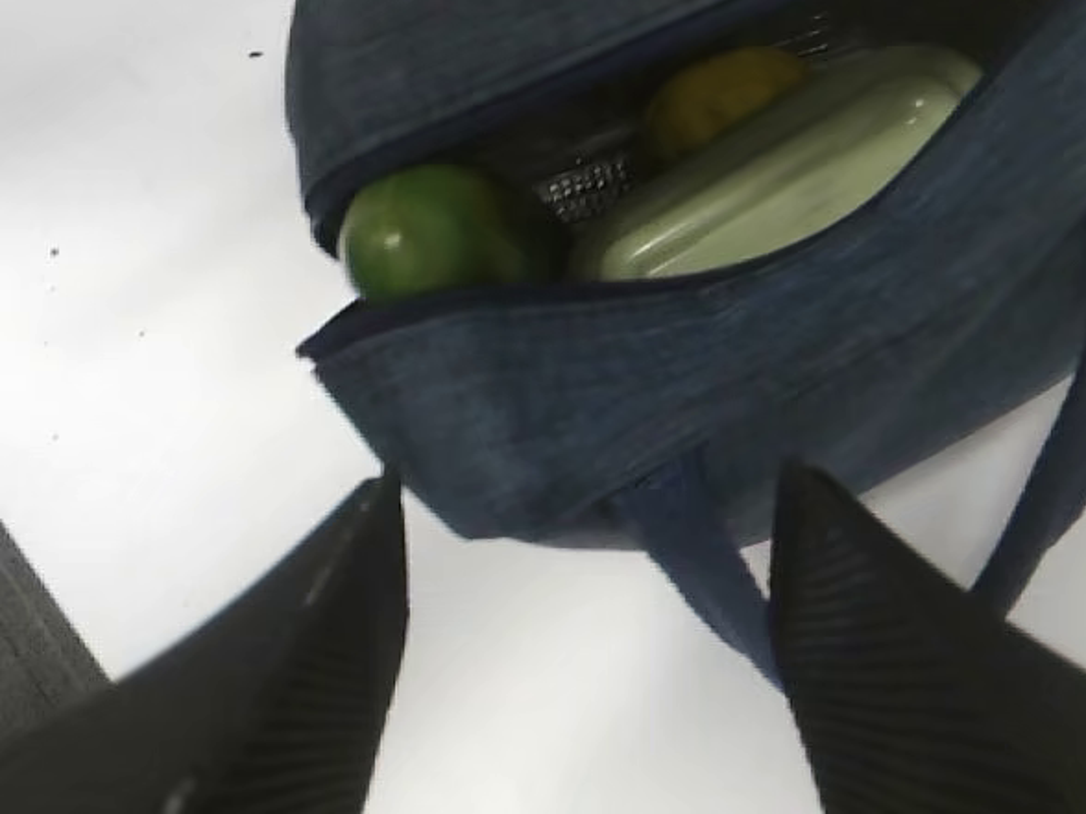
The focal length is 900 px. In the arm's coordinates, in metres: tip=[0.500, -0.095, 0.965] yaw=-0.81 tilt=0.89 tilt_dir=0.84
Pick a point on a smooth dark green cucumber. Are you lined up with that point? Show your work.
Smooth dark green cucumber: pixel (429, 233)
Where the gripper would land, going straight down: (636, 678)
Error right in the picture ≈ -0.034 m
Error up in the picture ≈ 0.073 m
Picture right, in the arm's axes = (cos(yaw), sin(yaw)) = (cos(-0.81), sin(-0.81)) = (0.689, -0.724)
Picture up, in the arm's axes = (-sin(yaw), cos(yaw)) = (0.724, 0.689)
Move = error right * picture right + error up * picture up = -0.034 * (0.689, -0.724) + 0.073 * (0.724, 0.689) = (0.029, 0.075) m
New position = tip + move = (0.500, -0.095) + (0.029, 0.075) = (0.529, -0.020) m
Length of the move = sqrt(0.029^2 + 0.075^2) = 0.080 m
Lined up (within 0.02 m)? 0.080 >= 0.02, so no
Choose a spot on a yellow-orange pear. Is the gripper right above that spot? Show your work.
Yellow-orange pear: pixel (721, 95)
Where the gripper would land, going straight down: (636, 678)
Error right in the picture ≈ 0.039 m
Error up in the picture ≈ 0.188 m
Picture right, in the arm's axes = (cos(yaw), sin(yaw)) = (cos(-0.81), sin(-0.81)) = (0.689, -0.724)
Picture up, in the arm's axes = (-sin(yaw), cos(yaw)) = (0.724, 0.689)
Move = error right * picture right + error up * picture up = 0.039 * (0.689, -0.724) + 0.188 * (0.724, 0.689) = (0.163, 0.101) m
New position = tip + move = (0.500, -0.095) + (0.163, 0.101) = (0.663, 0.006) m
Length of the move = sqrt(0.163^2 + 0.101^2) = 0.192 m
Lined up (within 0.02 m)? 0.192 >= 0.02, so no
